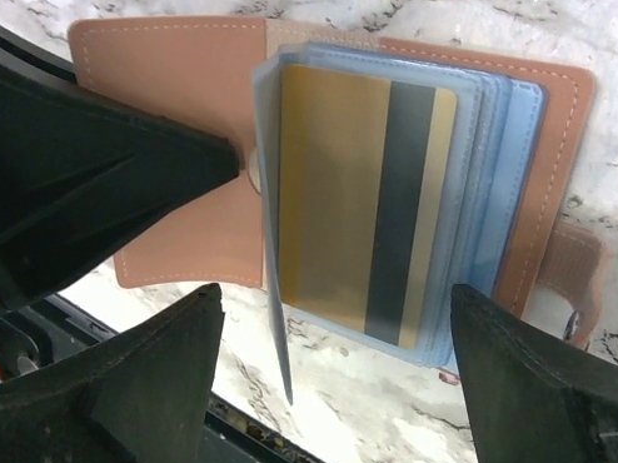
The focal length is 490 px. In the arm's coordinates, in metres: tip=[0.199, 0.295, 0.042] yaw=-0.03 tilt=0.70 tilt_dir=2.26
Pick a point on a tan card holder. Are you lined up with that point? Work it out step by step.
Tan card holder: at (189, 73)
Going straight down, the gripper lands at: (360, 276)
Offset right in the picture ~ -0.056 m
Offset up in the picture ~ 0.064 m
Picture right, in the arm's axes = (cos(yaw), sin(yaw)) = (cos(-0.03), sin(-0.03)) = (1.000, -0.030)
Picture up, in the arm's axes = (-sin(yaw), cos(yaw)) = (0.030, 1.000)
Move = offset right * picture right + offset up * picture up = -0.056 * (1.000, -0.030) + 0.064 * (0.030, 1.000) = (-0.054, 0.066) m
Target = tip + move = (0.199, 0.295) + (-0.054, 0.066) = (0.145, 0.361) m
Distance to move = sqrt((-0.054)**2 + 0.066**2) = 0.085 m
Lined up (within 0.02 m)? 0.085 >= 0.02, so no
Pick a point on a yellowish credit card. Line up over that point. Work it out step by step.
Yellowish credit card: at (363, 197)
Going straight down, the gripper lands at: (360, 276)
Offset right in the picture ~ 0.002 m
Offset up in the picture ~ 0.028 m
Picture right, in the arm's axes = (cos(yaw), sin(yaw)) = (cos(-0.03), sin(-0.03)) = (1.000, -0.030)
Picture up, in the arm's axes = (-sin(yaw), cos(yaw)) = (0.030, 1.000)
Move = offset right * picture right + offset up * picture up = 0.002 * (1.000, -0.030) + 0.028 * (0.030, 1.000) = (0.003, 0.028) m
Target = tip + move = (0.199, 0.295) + (0.003, 0.028) = (0.202, 0.323) m
Distance to move = sqrt(0.003**2 + 0.028**2) = 0.028 m
Lined up to begin with (within 0.02 m)? 0.028 >= 0.02, so no
